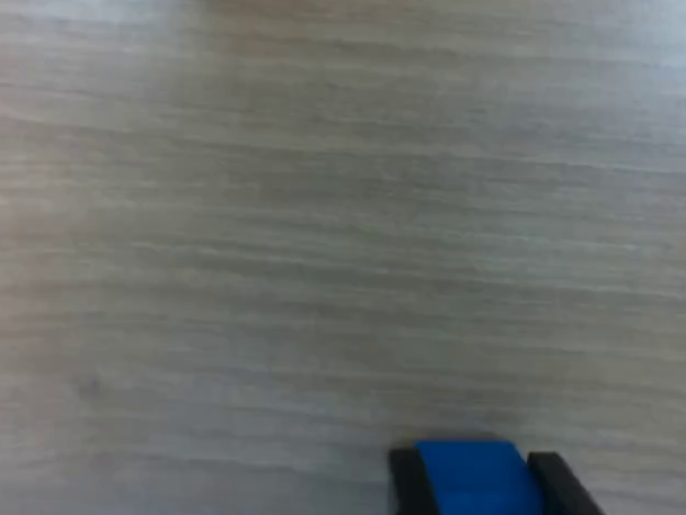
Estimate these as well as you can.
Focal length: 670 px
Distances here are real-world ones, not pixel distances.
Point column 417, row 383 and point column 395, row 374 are 0.006 m apart.
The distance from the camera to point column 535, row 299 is 0.166 m.
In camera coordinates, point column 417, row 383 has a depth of 0.171 m.
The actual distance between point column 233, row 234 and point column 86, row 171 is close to 0.037 m.
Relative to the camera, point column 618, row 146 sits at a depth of 0.158 m.
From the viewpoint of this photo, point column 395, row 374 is 0.170 m away.
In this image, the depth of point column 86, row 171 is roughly 0.161 m.
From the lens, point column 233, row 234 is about 0.164 m away.
